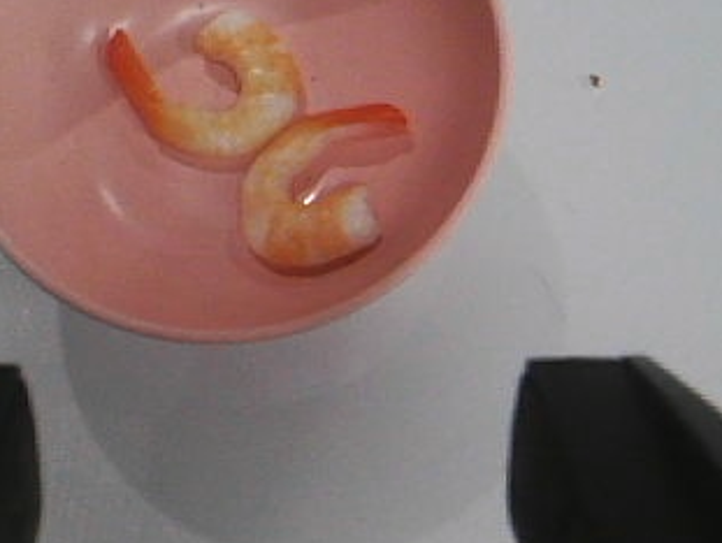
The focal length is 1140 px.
Question: What's the distance from my viewpoint to the spot at (56, 52)? [meters] Round it.
Answer: 0.30m

Question: distance from camera to the spot at (595, 272)? [meters] Round it.
Answer: 0.32m

Question: What's the camera's distance to the spot at (658, 1)? [meters] Round it.
Answer: 0.34m

